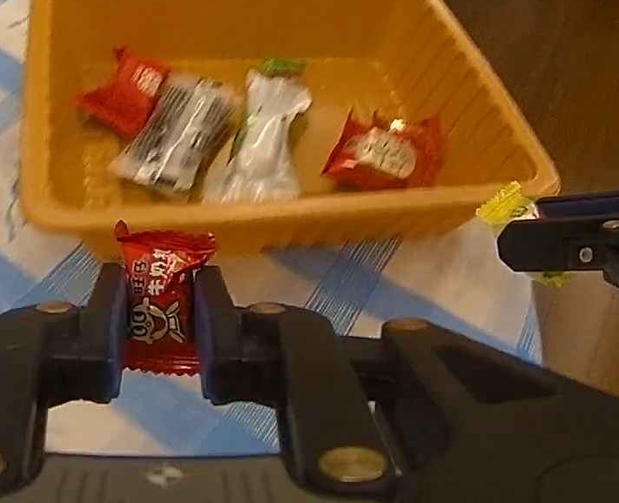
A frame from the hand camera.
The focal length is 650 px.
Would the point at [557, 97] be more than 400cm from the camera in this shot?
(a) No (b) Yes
a
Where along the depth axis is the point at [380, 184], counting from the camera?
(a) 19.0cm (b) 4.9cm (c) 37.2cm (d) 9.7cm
c
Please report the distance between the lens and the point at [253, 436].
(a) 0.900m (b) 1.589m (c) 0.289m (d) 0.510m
c
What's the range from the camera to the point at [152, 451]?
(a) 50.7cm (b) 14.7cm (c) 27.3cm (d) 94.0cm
c
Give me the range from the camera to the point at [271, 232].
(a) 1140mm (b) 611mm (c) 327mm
c
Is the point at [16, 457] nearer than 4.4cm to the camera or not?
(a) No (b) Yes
a
